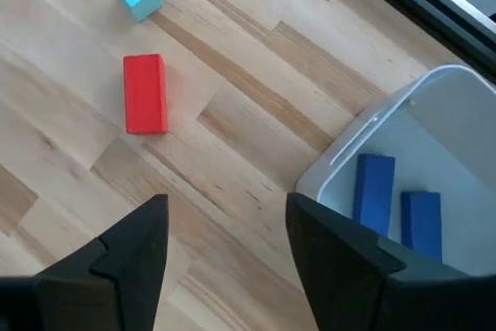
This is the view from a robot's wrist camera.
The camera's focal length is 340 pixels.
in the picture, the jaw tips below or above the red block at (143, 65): below
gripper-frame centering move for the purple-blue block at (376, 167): right: 0.132m, then down: 0.053m
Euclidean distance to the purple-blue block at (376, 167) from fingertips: 0.209m
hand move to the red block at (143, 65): left: 0.055m, then up: 0.025m, then forward: 0.172m
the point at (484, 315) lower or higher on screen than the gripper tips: lower
